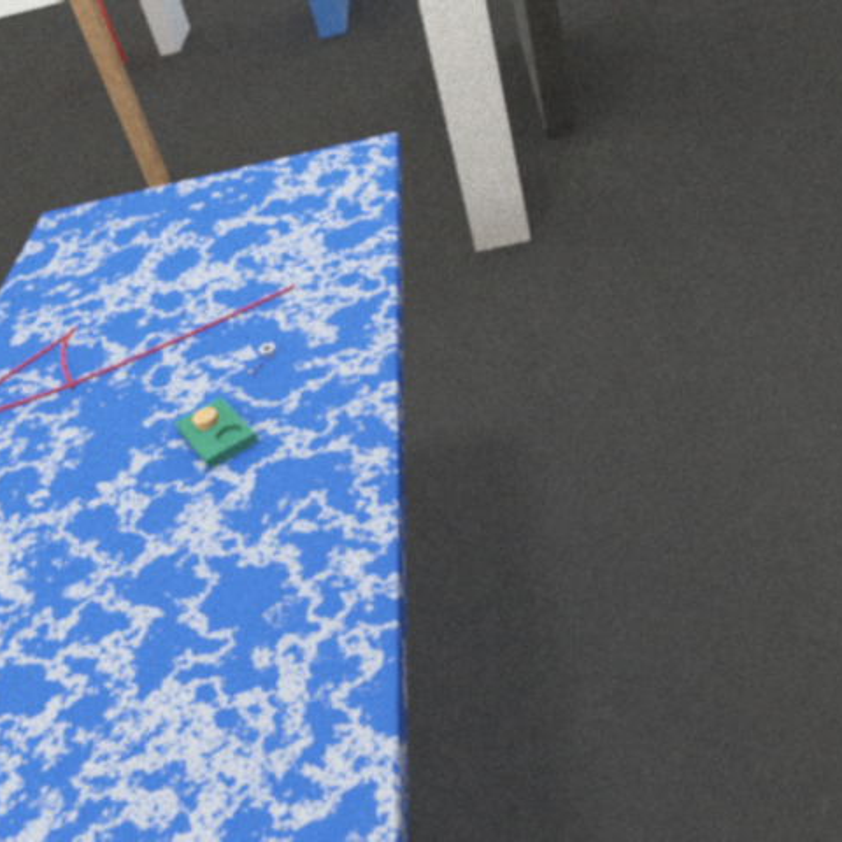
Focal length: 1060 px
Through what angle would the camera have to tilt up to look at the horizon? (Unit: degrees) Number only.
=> 37
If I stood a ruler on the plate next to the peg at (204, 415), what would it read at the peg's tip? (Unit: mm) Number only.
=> 8
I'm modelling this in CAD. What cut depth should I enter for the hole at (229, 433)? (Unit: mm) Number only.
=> 5
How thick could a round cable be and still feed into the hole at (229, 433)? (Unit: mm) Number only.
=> 27
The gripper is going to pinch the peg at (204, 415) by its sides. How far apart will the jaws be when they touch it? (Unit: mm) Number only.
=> 24
